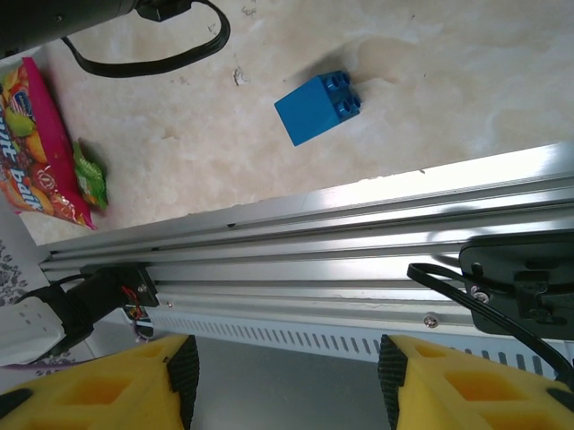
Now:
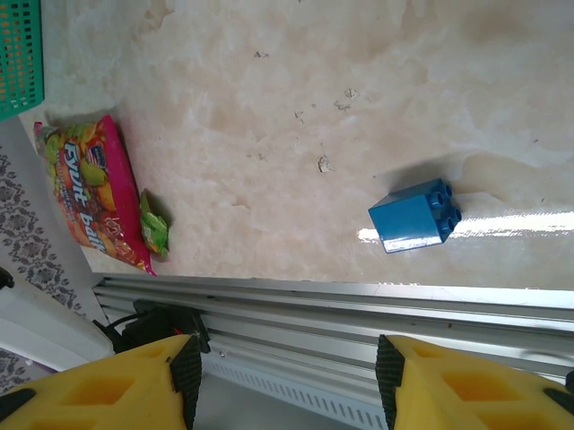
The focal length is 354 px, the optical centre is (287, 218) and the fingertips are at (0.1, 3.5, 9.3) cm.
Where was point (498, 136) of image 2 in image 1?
[382, 18]
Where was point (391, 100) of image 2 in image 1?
out of view
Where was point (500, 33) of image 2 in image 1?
out of view
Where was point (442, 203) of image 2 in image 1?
[337, 86]
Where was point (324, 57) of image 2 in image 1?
out of view
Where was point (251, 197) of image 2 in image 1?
[178, 126]
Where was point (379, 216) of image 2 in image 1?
[284, 108]
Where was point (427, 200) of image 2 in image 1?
[323, 84]
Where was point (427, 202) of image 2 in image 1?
[323, 86]
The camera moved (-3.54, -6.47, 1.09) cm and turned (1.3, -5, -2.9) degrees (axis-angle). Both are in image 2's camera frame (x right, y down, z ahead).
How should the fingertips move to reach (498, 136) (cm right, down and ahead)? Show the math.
Same point in image 1: (382, 18)
Lens distortion: small
Without the rotation = (382, 18) rotated by (-1.3, 5, 2.9) degrees = (425, 29)
Shift in y = 29 − 136 = -107 px
Pixels from centre = 29 − 218 = -189 px
Depth = (focal length × move down − pixels from centre × move ahead) ÷ shift = (354 × (-6.47) − (-189) × 1.09) ÷ (-107) = (-2290.38 − (-206.01)) ÷ (-107) = -2084.37 ÷ (-107) = 19.5 cm
Right of the camera ≈ 11.8 cm
Down from the camera ≈ -4.6 cm
Offset = (right, down, depth) − fingertips = (11.8, -4.6, 19.5) − (0.1, 3.5, 9.3) = (11.7, -8.1, 10.2) cm
Is that point where the fingertips would close? no
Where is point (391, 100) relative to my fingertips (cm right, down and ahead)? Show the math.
Same point in image 1: out of view, so can't triangulate
Depth by eye ≈ 21.9 cm
Right of the camera = (x − centre x) × depth ÷ focal length = (391 − 287) × 21.9 ÷ 354 = 6.4 cm
Down from the camera = (y − centre y) × depth ÷ focal length = (100 − 218) × 21.9 ÷ 354 = -7.3 cm
Offset = (right, down, depth) − fingertips = (6.4, -7.3, 21.9) − (0.1, 3.5, 9.3) = (6.3, -10.8, 12.6) cm
Is that point where the fingertips would close? no
